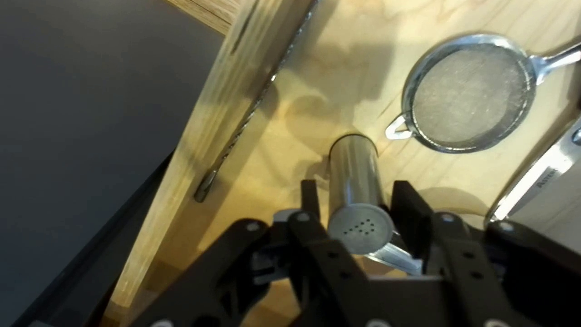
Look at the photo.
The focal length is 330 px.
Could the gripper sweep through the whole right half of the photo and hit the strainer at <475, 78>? Yes.
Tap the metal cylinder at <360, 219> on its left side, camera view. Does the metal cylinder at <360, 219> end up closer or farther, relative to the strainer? Closer.
